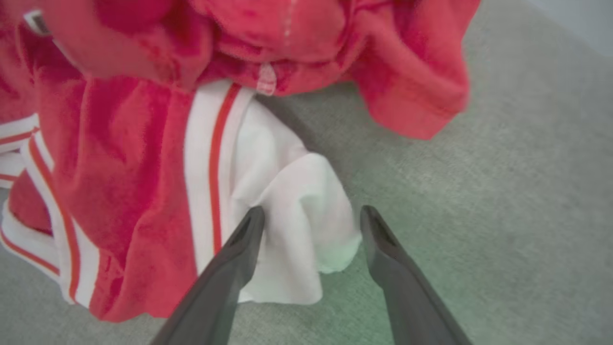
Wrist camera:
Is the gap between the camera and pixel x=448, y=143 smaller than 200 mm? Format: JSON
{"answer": true}
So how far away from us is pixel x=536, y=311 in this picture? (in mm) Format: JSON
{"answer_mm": 131}
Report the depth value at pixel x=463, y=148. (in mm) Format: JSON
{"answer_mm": 149}
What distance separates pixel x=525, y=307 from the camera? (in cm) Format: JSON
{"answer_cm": 13.1}
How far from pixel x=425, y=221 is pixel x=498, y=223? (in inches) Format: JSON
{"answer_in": 1.8}
